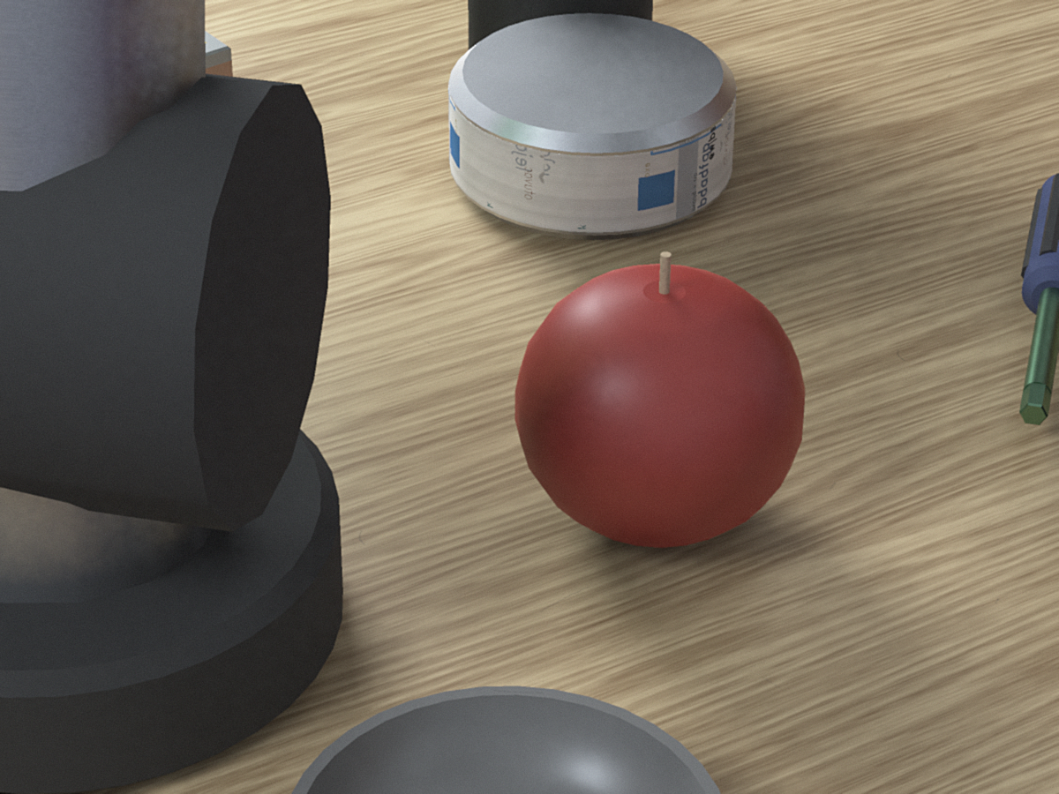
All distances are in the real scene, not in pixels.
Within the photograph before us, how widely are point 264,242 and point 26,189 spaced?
5.3cm

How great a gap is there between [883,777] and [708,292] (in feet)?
0.402

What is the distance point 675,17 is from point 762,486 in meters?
0.305

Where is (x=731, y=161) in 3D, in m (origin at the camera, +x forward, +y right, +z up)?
(0.790, 0.060, 0.070)

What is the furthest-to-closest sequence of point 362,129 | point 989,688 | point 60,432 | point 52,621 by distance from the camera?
point 362,129
point 989,688
point 52,621
point 60,432

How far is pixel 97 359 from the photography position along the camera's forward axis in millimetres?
522

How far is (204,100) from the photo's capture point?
539mm

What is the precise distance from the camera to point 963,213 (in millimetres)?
785

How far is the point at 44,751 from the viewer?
56.4 cm

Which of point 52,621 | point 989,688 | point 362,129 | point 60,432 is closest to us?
point 60,432

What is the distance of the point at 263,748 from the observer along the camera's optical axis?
589mm

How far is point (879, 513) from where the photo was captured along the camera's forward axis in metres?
0.662

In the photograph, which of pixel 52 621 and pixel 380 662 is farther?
pixel 380 662

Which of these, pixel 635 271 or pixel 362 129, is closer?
pixel 635 271

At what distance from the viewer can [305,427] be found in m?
0.692

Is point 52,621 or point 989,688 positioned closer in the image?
point 52,621

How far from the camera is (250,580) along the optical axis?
0.582 m

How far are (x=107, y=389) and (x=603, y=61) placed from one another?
30.2 centimetres

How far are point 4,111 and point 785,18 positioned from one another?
16.71 inches

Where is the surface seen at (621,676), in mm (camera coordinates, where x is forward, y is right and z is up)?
(610, 21, -64)

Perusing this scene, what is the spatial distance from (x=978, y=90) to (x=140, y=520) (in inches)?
14.97

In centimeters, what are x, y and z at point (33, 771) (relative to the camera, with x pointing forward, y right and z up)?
(56.7, -10.6, -8.0)

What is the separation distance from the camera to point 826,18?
0.892 meters
